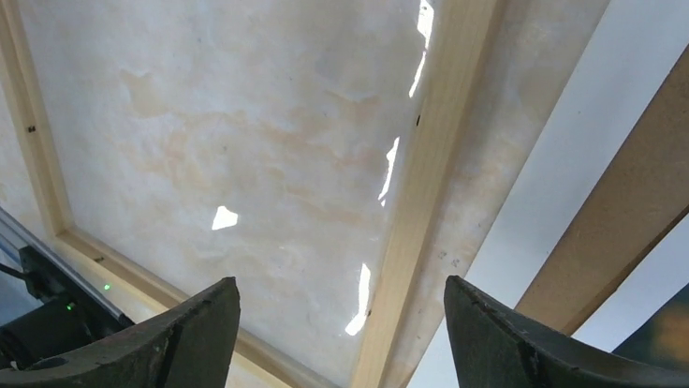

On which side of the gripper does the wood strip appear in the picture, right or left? left
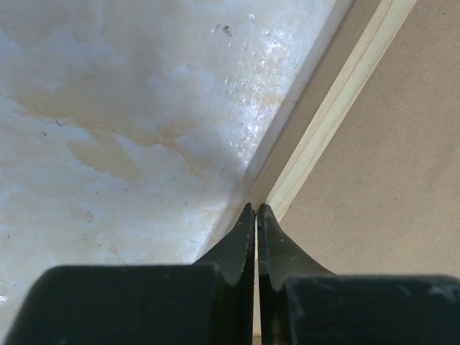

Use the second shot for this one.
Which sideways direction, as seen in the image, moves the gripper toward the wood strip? right
